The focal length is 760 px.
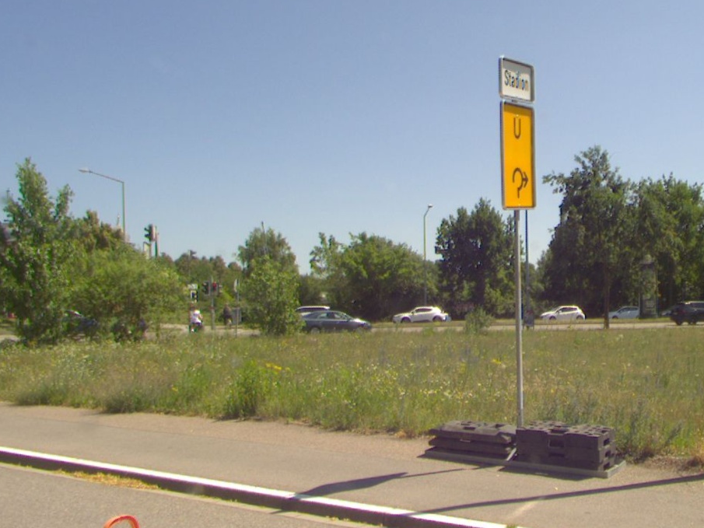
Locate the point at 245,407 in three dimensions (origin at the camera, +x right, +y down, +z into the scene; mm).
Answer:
(-1350, 1800, 10174)

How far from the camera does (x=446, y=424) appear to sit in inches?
323

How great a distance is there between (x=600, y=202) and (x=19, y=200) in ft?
99.7

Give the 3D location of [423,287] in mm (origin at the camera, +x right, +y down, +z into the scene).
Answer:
(7152, 2234, 74979)

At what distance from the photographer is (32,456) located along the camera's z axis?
8461mm

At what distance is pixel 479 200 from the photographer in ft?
225

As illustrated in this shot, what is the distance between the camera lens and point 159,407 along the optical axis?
11.1 metres

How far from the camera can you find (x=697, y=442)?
6.43 m

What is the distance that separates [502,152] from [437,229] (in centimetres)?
6380

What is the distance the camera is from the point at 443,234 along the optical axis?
69712 mm

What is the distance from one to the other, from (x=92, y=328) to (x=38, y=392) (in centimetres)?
1510

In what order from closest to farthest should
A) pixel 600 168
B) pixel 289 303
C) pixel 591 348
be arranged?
pixel 591 348 → pixel 289 303 → pixel 600 168

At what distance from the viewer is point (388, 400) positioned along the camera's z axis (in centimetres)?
911

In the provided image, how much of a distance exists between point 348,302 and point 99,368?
202ft

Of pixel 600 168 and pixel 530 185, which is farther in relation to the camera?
pixel 600 168

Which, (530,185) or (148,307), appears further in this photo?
(148,307)

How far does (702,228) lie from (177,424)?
226ft

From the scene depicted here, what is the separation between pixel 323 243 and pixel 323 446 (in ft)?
214

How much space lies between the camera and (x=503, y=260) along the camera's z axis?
70024 millimetres

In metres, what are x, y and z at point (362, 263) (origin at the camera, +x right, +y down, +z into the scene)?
(1.03, -0.07, 67.65)

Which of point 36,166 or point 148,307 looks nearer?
point 36,166

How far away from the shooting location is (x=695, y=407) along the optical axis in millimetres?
9329

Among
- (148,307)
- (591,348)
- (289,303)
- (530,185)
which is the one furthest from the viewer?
(289,303)
